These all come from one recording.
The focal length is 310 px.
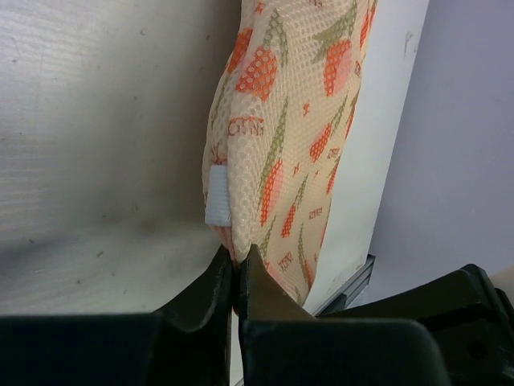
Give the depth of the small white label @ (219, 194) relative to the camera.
13 cm

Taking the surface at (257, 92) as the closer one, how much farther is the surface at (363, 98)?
27 cm

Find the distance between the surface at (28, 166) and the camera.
12 cm

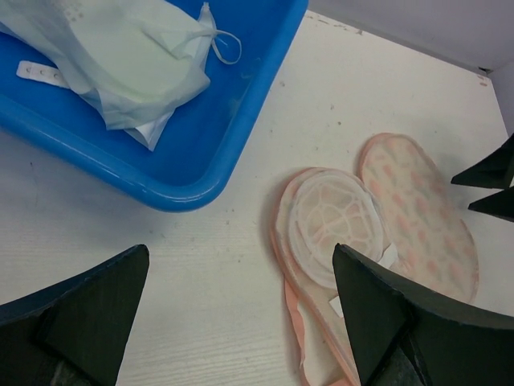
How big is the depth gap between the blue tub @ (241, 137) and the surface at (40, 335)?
18 cm

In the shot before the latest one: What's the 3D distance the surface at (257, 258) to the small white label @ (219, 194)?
3 cm

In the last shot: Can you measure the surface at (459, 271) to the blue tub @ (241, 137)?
48 cm

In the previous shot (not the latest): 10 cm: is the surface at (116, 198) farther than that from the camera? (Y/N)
Y

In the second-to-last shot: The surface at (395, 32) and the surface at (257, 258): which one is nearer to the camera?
the surface at (257, 258)

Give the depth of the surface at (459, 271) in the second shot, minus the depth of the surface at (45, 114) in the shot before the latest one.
41 cm

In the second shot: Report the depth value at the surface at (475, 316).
7 cm

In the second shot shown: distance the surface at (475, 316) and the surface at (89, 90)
33 cm

